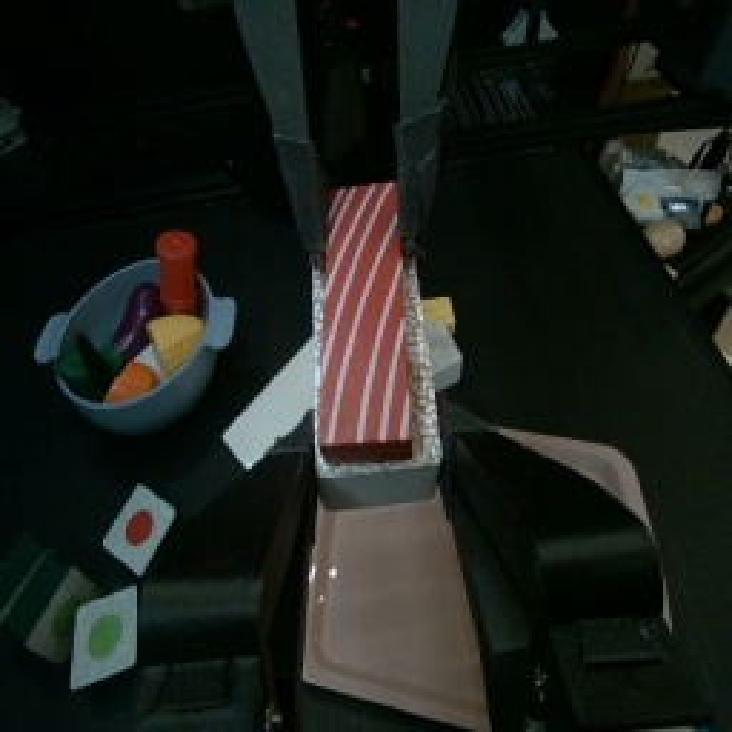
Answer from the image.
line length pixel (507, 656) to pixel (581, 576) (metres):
0.038
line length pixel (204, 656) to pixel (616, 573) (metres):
0.067
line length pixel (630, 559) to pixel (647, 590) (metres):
0.004
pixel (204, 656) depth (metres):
0.069
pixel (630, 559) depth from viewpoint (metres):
0.073
